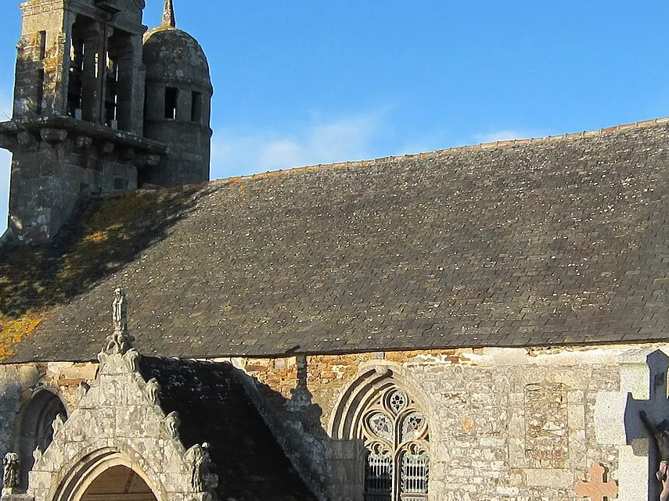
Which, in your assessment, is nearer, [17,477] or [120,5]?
[17,477]

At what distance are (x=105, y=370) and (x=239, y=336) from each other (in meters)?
3.39

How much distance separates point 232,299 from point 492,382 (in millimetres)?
6013

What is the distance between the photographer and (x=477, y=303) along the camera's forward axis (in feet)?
64.5

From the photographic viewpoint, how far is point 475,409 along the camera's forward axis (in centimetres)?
1892

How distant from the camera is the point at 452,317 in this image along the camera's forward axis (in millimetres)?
19562

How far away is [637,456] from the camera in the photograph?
7.81 metres

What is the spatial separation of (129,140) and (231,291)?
816 centimetres

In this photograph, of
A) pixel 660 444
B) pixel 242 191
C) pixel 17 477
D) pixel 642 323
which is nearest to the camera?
pixel 660 444

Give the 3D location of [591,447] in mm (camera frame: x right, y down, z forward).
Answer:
(3736, 2871, 17665)

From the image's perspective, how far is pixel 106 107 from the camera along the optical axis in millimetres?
30686

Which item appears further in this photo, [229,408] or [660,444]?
[229,408]

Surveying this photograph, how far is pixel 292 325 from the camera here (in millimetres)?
21219

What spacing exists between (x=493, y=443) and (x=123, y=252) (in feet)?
35.3

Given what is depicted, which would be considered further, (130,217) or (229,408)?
(130,217)

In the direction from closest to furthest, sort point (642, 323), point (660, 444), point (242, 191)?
point (660, 444) → point (642, 323) → point (242, 191)

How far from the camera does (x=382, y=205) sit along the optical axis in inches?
935

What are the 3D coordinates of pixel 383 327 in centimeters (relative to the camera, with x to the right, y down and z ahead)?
(80, 126, 2003)

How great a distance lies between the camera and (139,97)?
30.7 metres

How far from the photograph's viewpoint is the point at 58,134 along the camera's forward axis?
28.7 metres

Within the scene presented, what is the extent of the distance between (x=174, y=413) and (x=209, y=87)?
16802 millimetres

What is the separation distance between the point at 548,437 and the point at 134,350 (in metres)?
6.35

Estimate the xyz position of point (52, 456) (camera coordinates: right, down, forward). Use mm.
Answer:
(-4405, 3222, 19230)
